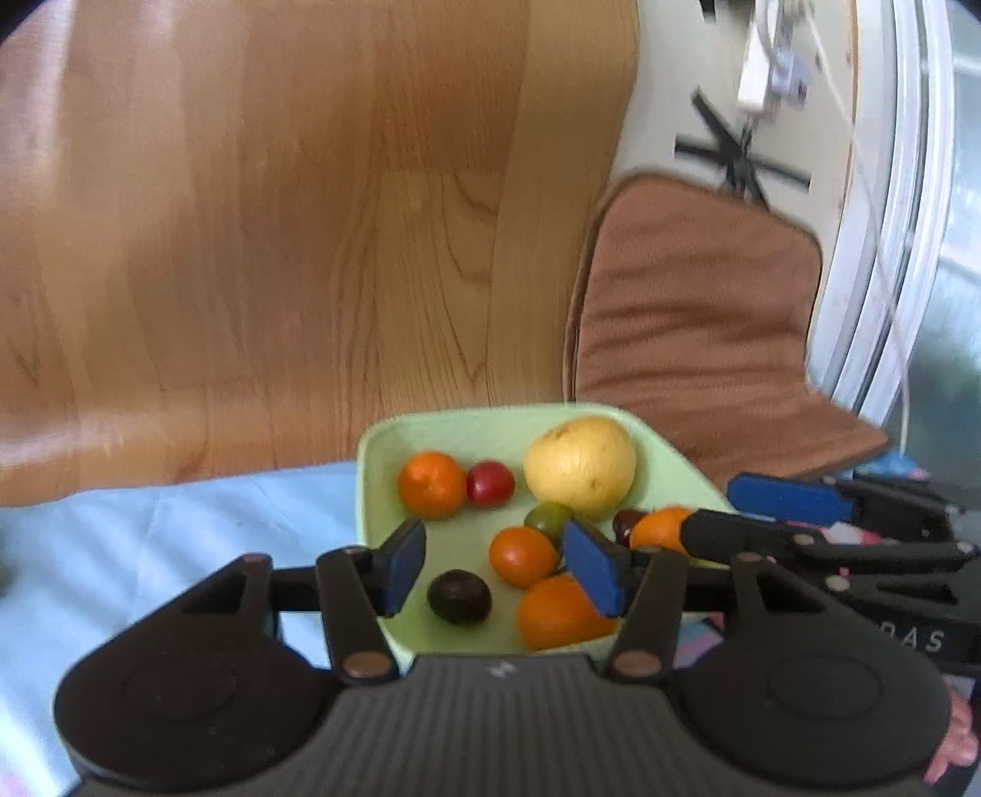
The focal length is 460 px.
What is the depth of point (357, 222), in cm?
27.1
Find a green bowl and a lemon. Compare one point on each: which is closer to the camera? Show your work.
Green bowl: at (498, 433), depth ≈ 28.4 cm
Lemon: at (580, 466), depth ≈ 23.7 cm
Depths: 23.7 < 28.4
Closer to the camera: lemon
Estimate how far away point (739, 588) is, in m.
0.08
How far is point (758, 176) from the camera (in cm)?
37.1
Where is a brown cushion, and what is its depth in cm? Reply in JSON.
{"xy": [696, 292], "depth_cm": 39.0}
